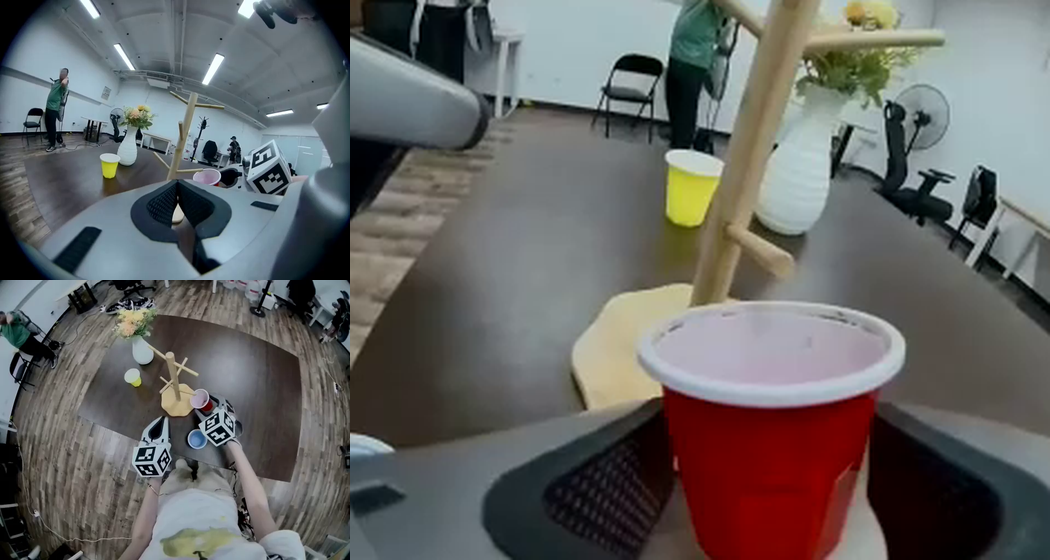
Question: How far is the yellow cup located at (692, 186) to the wooden mug tree located at (783, 27)? Report lengths in cm. Format: JSON
Answer: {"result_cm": 25.8}

Question: How far is the spot at (990, 61) to the spot at (1001, 121)? Report lengths in cm. Format: JSON
Answer: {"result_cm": 72.7}

Question: How far is the spot at (669, 181) to the spot at (698, 87)? Report lengths in cm. Format: JSON
Answer: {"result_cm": 224.2}

Question: How far is the spot at (587, 43) to the spot at (570, 249)? Report lengths in cm. Format: JSON
Answer: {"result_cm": 350.8}

Question: Which one is less deep in the scene, the wooden mug tree located at (783, 27) or the spot at (1001, 121)? Format: JSON
Answer: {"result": "wooden mug tree located at (783, 27)"}

